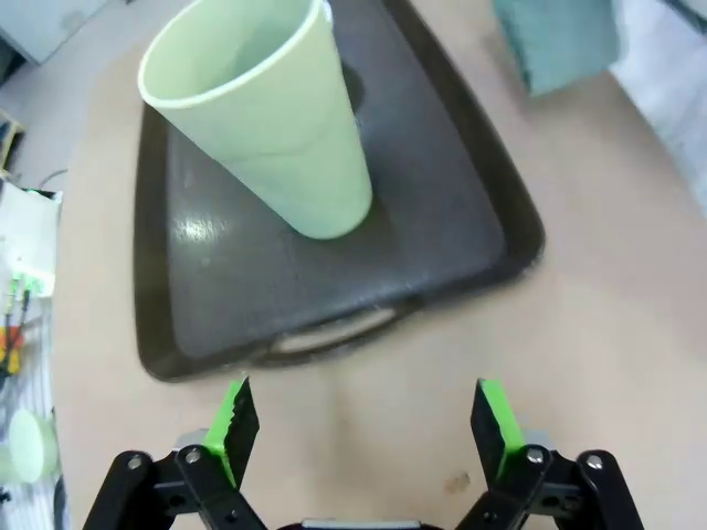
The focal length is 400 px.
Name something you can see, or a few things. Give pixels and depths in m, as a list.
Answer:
- green cup [271,122]: 0.150 m

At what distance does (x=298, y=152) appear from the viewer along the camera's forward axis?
0.176 metres

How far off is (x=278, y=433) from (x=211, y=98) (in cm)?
20.3

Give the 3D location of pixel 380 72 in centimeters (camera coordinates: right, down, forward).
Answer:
(1.8, -17.3, 31.3)

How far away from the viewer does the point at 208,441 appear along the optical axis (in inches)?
4.09

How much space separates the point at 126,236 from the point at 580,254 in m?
0.377

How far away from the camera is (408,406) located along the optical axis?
0.760 feet

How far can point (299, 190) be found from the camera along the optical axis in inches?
8.12

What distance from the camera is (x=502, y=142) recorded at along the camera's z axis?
0.247 metres

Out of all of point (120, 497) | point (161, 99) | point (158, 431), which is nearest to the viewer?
point (120, 497)

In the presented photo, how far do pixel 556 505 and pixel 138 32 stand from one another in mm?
3078

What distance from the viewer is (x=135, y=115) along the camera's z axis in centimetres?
39.5

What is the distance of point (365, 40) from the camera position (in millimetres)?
333

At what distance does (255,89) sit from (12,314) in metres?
0.646

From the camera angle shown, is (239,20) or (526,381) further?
(526,381)

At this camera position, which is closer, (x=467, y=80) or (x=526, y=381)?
(x=526, y=381)

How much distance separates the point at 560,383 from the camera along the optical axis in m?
0.213

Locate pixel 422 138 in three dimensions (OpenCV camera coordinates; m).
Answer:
(0.047, -0.100, 0.281)
